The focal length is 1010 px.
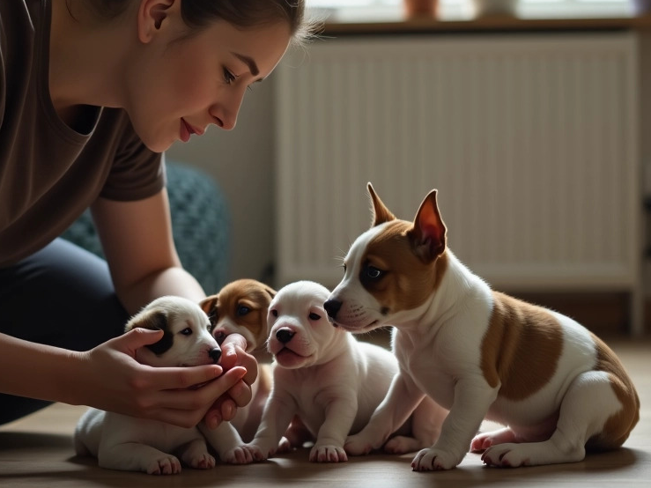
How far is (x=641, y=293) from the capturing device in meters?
3.03

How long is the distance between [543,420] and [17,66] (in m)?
0.81

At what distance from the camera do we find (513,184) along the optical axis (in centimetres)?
302

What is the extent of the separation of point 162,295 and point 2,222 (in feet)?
0.89

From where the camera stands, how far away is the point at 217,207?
263 cm

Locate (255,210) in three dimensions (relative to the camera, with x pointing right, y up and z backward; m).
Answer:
(-0.22, 0.11, -3.20)

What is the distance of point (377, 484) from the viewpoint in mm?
1209

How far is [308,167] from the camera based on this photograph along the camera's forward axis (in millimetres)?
3041

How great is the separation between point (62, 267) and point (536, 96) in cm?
183

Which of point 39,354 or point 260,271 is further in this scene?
point 260,271

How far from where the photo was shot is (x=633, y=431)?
1.55 metres

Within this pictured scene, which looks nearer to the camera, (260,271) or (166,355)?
(166,355)

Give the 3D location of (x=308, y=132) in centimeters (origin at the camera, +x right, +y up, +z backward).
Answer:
(-5, 34, -304)

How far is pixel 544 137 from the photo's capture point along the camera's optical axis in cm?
301

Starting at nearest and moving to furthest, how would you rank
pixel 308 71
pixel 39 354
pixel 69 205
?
pixel 39 354
pixel 69 205
pixel 308 71

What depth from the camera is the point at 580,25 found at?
9.84 ft

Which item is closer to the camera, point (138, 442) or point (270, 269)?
point (138, 442)

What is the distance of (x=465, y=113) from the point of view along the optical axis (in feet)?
9.93

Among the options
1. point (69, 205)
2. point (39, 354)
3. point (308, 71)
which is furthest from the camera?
point (308, 71)

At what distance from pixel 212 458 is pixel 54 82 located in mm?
526

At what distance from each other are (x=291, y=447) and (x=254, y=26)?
24.3 inches

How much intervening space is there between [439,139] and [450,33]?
0.34m

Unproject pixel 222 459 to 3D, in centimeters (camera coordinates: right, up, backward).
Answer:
(-14, -29, -136)
